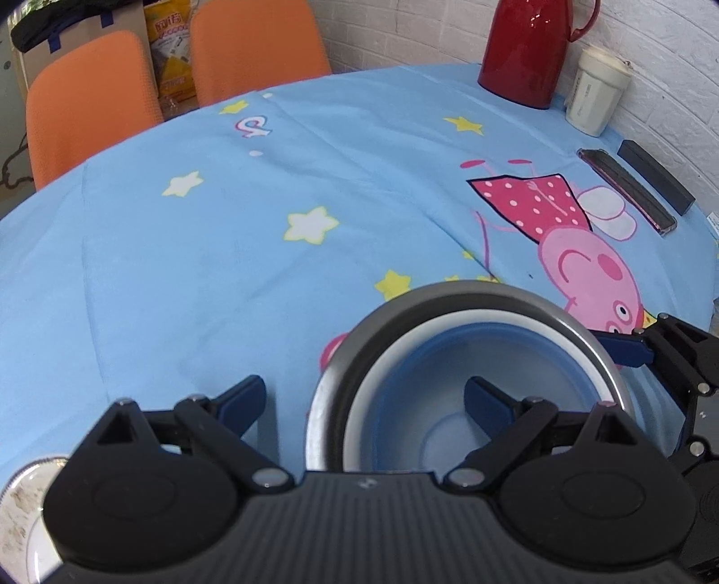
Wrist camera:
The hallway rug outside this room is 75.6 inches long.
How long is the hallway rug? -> The hallway rug is 75.6 inches long.
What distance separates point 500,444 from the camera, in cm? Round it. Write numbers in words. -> Seven centimetres
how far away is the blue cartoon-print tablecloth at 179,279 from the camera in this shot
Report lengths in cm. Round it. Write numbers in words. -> Nineteen centimetres
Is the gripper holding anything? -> A round, metal-rimmed bowl is between and behind the fingers, but I can't tell for sure whether they are gripping it.
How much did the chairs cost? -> Can't tell from the photo.
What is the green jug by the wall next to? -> The jug is red; it's next to a white cup.
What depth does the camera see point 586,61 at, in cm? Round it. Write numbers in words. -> Thirty-two centimetres
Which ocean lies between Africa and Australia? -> The Indian Ocean lies between Africa and Australia.
